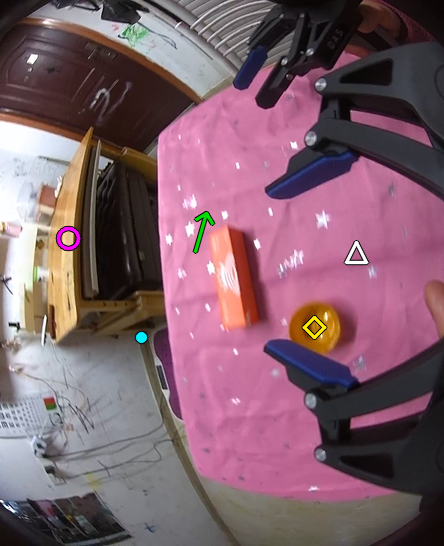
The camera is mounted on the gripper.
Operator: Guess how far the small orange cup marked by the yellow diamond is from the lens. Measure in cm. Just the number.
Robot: 16
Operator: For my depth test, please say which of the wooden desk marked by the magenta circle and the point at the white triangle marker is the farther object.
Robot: wooden desk marked by the magenta circle
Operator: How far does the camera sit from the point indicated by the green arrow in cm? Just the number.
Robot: 24
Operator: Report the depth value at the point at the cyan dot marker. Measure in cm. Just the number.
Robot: 142
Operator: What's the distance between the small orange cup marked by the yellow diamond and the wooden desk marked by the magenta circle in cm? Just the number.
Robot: 86
